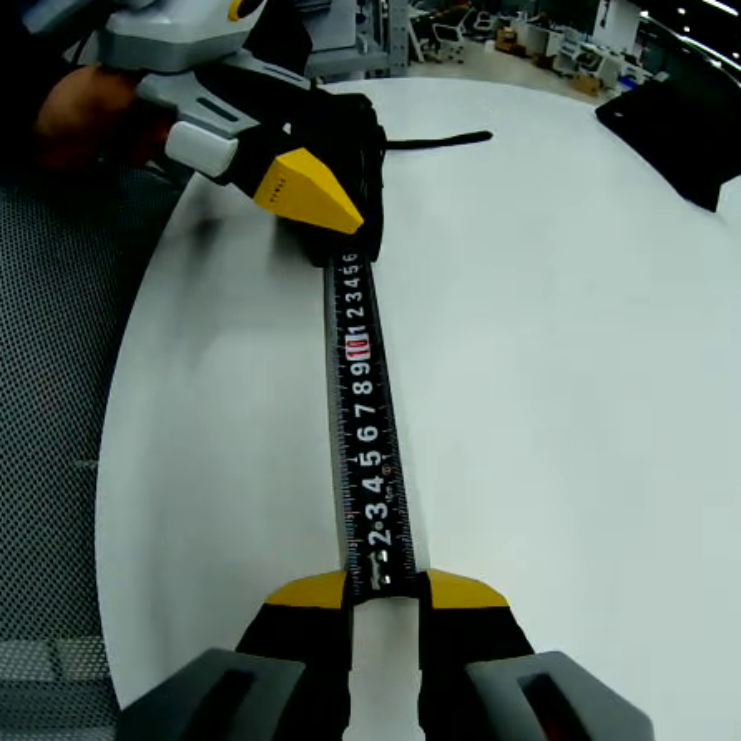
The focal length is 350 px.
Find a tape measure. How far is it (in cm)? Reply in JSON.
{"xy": [368, 464], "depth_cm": 12.6}
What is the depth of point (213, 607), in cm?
11.8
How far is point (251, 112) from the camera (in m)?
0.124
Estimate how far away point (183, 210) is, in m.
0.221
